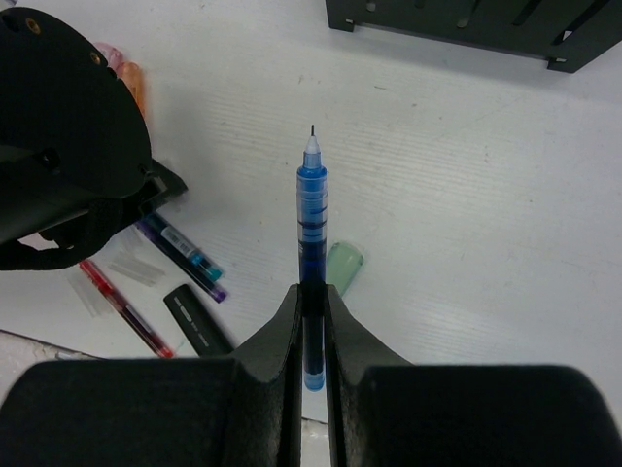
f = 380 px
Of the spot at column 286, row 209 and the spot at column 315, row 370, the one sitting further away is the spot at column 286, row 209.
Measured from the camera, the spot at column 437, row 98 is 11.6 inches away.
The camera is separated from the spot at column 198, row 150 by 12.4 inches.
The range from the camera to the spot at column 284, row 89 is 12.0 inches.
